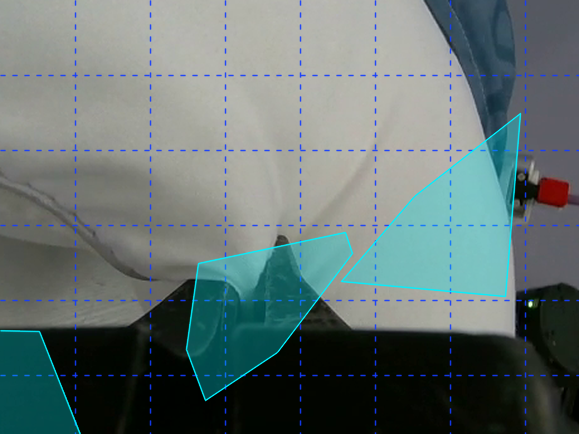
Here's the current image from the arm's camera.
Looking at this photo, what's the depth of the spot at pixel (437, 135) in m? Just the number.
0.176

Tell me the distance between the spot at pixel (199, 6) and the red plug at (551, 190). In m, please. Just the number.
0.315

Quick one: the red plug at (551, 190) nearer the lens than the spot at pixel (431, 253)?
no

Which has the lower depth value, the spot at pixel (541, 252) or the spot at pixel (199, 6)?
spot at pixel (199, 6)

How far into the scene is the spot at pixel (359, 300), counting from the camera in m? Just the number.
0.152

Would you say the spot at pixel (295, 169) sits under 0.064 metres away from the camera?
no

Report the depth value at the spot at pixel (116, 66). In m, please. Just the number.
0.107

